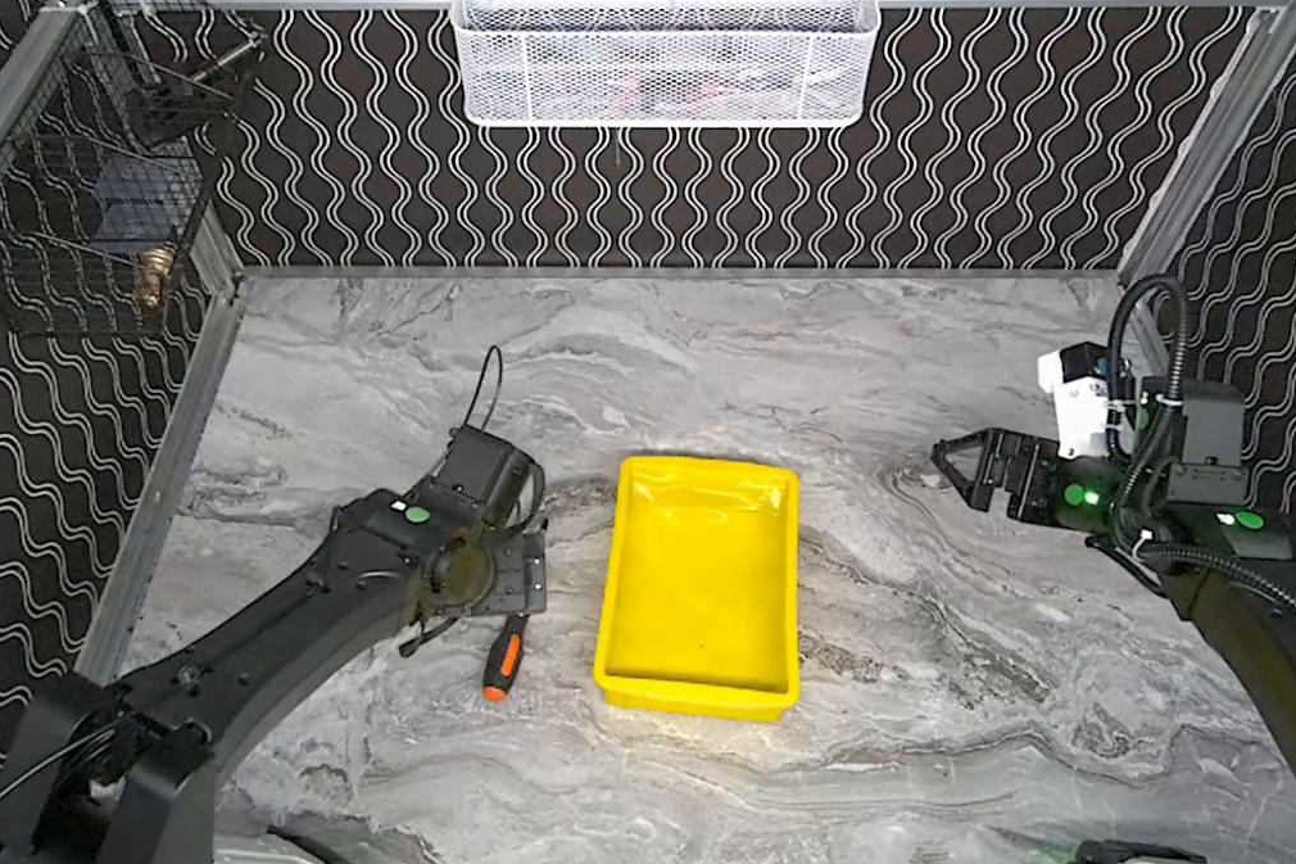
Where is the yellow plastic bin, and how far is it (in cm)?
(698, 611), 93.2 cm
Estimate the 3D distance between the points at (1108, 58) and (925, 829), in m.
0.809
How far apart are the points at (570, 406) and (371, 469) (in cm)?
23.0
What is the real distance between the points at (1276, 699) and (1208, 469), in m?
0.169
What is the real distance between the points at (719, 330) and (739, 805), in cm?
54.5
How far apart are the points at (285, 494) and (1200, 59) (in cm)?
109.2
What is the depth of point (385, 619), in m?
0.577
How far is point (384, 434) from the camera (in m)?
1.090
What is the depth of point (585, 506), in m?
1.016
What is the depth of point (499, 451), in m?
0.693
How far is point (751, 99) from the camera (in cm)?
91.7
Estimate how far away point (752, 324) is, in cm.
118.3
